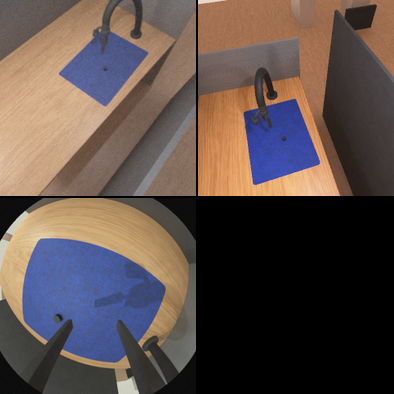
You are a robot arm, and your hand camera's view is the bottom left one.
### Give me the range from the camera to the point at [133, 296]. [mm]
The depth is 178 millimeters.

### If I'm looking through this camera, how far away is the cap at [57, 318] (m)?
Its depth is about 0.177 meters.

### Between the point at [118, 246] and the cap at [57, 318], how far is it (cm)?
Roughly 27.4 centimeters in a straight line.

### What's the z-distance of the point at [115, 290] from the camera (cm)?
It's 17.6 centimeters away.

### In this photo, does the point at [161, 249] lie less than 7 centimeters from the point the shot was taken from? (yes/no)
no

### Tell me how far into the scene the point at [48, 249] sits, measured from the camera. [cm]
Roughly 15.5 centimeters from the viewpoint.

